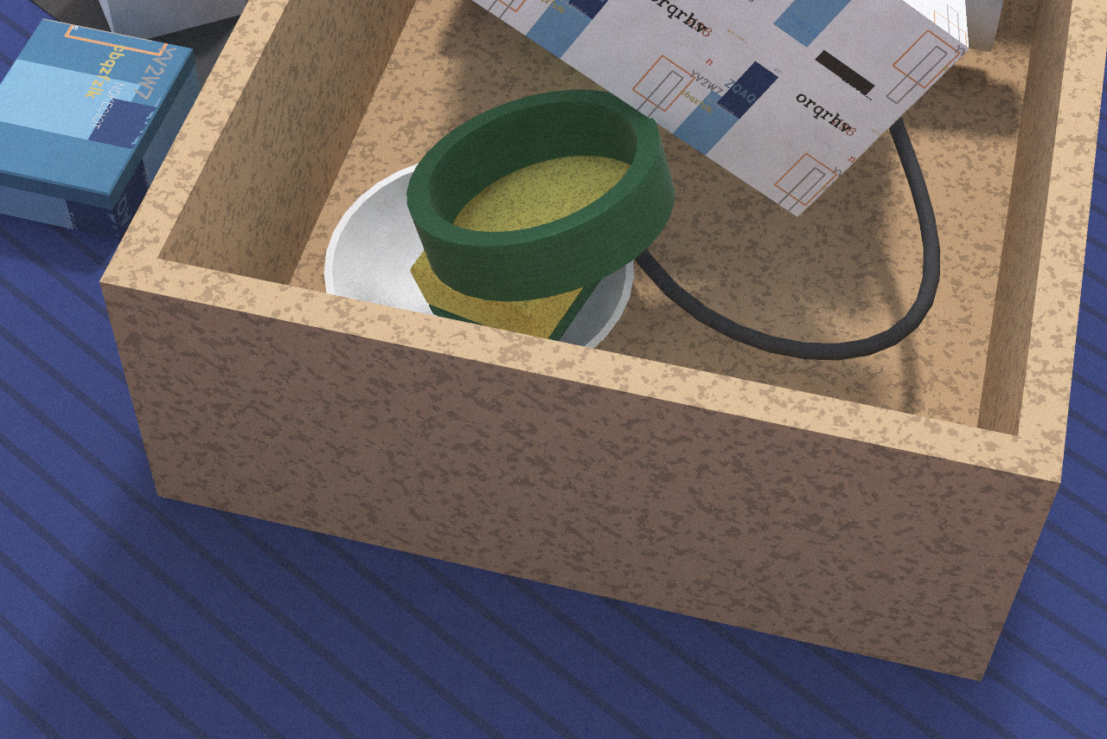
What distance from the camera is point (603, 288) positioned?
0.72 meters

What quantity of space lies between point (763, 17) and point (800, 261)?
0.15 metres

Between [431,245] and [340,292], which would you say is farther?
[340,292]

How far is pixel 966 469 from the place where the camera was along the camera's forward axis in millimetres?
554

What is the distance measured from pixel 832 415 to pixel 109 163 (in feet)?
1.10

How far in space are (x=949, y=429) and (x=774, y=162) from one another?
144 mm

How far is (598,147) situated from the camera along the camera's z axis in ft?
2.26

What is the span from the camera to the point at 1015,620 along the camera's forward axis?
65.9 centimetres

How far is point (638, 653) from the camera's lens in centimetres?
64.9

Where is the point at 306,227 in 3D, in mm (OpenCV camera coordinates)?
(-99, -57, 752)

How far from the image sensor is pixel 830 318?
73.7cm

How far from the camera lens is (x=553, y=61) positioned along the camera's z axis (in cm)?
82.5

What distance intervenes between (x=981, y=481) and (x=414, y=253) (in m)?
0.27

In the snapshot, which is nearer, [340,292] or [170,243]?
[170,243]

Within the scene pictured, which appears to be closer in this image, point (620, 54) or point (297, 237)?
point (620, 54)

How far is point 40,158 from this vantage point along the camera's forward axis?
75.1 cm

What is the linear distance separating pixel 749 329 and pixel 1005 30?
0.23 m

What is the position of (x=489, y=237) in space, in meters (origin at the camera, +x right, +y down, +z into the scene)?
(-0.022, -0.044, 0.629)

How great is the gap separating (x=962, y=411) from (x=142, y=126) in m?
0.34

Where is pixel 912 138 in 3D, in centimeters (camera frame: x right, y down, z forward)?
(15.3, -9.8, 79.9)

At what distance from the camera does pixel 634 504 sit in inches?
24.10
